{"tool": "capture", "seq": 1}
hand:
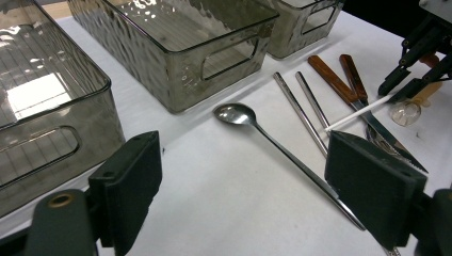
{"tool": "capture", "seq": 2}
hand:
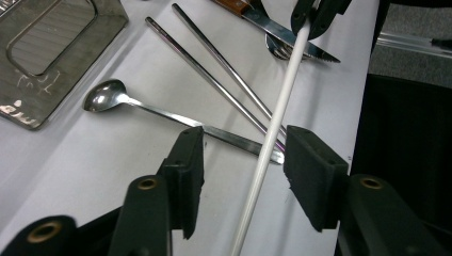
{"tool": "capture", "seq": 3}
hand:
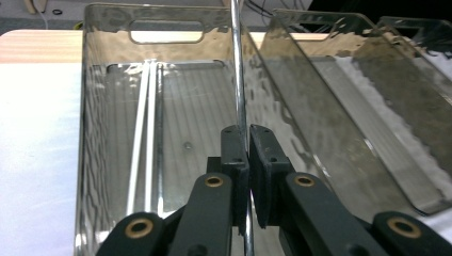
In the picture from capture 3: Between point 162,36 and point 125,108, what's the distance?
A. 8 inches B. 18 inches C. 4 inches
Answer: C.
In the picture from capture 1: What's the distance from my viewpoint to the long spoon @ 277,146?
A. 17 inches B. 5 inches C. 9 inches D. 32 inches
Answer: C.
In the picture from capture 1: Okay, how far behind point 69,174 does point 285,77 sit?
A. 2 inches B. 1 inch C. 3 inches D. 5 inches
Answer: D.
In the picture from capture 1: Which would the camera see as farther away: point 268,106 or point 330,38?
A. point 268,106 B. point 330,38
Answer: B.
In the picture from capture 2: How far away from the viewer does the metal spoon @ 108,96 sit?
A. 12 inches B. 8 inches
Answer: B.
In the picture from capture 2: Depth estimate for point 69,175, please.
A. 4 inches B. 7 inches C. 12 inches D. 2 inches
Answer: B.
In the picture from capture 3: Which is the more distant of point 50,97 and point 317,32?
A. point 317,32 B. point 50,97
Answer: A.
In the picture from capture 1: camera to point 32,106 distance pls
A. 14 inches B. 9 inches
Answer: B.
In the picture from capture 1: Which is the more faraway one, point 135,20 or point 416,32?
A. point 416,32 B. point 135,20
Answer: B.
